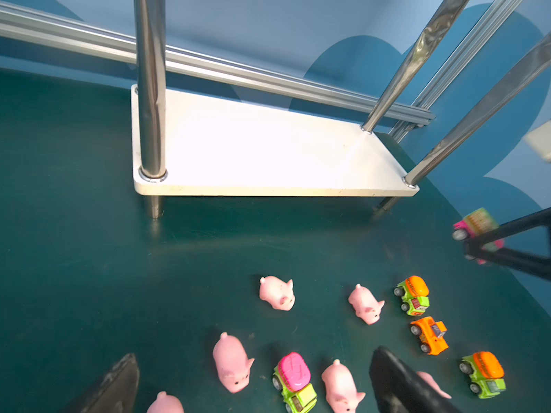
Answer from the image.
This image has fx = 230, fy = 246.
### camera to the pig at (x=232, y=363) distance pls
8.0 in

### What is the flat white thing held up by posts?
A shelf

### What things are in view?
Pink toy pigs, small colourful toy trucks, and a white shelf with metal posts on a dark green surface.

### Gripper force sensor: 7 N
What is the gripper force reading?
7 N

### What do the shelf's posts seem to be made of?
They seem to be made of shiny metal.

